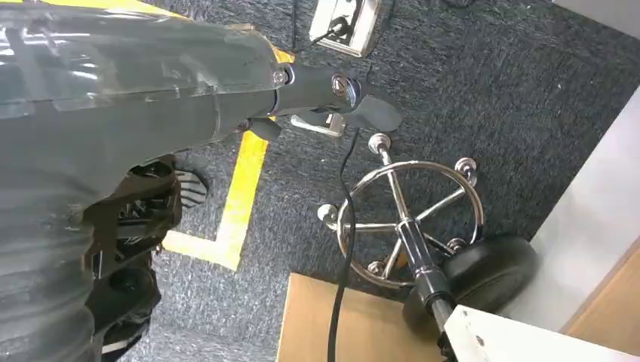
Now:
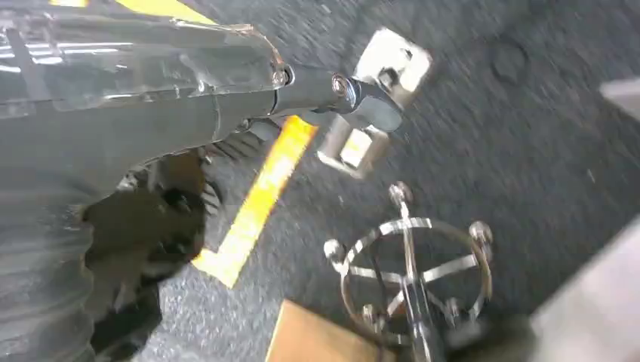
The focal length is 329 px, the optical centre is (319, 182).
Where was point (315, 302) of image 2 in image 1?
[319, 268]
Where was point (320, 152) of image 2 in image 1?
[292, 119]
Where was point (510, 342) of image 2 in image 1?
[511, 261]
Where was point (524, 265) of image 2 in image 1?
[513, 189]
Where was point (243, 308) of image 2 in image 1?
[253, 289]
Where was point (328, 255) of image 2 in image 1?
[323, 218]
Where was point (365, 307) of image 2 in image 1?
[370, 264]
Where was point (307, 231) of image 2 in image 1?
[297, 200]
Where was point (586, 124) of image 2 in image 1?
[545, 35]
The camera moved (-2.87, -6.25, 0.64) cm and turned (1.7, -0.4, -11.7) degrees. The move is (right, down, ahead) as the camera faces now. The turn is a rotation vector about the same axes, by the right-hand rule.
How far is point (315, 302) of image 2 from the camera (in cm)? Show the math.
In image 1: (319, 268)
Lens distortion: small
Corrected for the turn = (319, 268) rotated by (-1.7, 0.4, 11.7) degrees = (303, 277)
Shift in y = 277 − 302 = -25 px
Pixels from centre = 277 − 182 = 95 px
Depth = (focal length × move down − pixels from centre × move ahead) / shift = (329 × (-6.25) − 95 × 0.64) / (-25) = (-2056.25 − 60.8) / (-25) = -2117.05 / (-25) = 84.7 cm
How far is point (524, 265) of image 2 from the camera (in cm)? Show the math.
In image 1: (513, 189)
Lens distortion: small
Corrected for the turn = (513, 189) rotated by (-1.7, 0.4, 11.7) degrees = (510, 238)
Shift in y = 238 − 265 = -27 px
Pixels from centre = 238 − 182 = 56 px
Depth = (focal length × move down − pixels from centre × move ahead) / shift = (329 × (-6.25) − 56 × 0.64) / (-27) = (-2056.25 − 35.84) / (-27) = -2092.09 / (-27) = 77.5 cm
